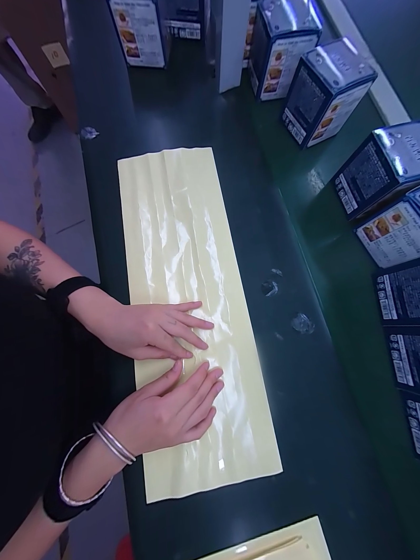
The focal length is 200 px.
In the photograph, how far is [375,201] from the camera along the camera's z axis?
0.286 meters

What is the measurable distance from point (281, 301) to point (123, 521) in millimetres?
1656

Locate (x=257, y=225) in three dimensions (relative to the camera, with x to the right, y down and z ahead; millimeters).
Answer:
(78, -89, 331)

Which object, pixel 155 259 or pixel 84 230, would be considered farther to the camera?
pixel 84 230

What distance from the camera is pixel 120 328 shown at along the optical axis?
0.770ft

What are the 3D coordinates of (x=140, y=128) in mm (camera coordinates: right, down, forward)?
(-390, -851, 1135)

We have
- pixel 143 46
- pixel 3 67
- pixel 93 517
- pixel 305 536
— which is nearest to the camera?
pixel 305 536

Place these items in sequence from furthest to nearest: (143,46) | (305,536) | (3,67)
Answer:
(3,67) > (143,46) > (305,536)

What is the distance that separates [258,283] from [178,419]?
0.661 feet

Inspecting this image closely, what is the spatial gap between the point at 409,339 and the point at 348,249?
16.4 centimetres

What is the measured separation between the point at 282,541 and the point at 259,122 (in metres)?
0.608

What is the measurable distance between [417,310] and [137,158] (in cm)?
46.0

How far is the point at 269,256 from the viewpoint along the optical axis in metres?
0.313

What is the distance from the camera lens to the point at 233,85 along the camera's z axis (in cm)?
38.4

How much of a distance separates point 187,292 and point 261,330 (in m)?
0.125

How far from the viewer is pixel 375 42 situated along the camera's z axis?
0.910 m

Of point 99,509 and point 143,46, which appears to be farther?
point 99,509

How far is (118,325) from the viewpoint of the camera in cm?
23.6

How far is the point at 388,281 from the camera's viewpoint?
0.287m

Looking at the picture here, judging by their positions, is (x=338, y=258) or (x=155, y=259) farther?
(x=338, y=258)

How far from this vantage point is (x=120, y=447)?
0.214 m

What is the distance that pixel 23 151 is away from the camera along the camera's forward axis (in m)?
1.283

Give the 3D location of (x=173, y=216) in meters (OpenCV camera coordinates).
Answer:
(-0.059, -0.104, 0.331)
